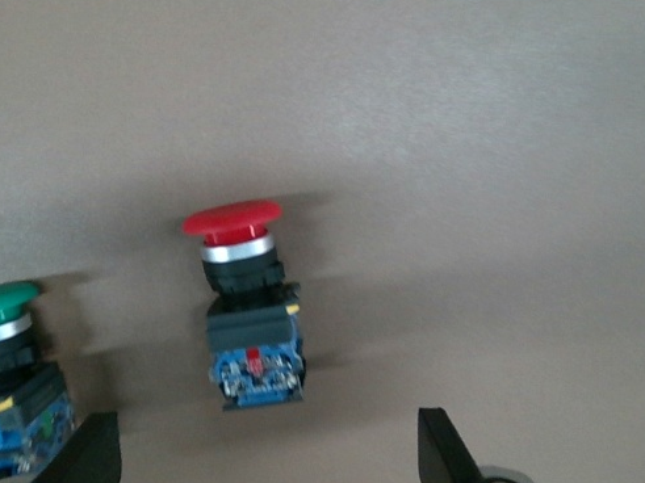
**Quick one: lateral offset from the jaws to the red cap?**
Left 1.6 centimeters.

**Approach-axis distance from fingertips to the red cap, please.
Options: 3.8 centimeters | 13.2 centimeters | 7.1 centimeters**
3.8 centimeters

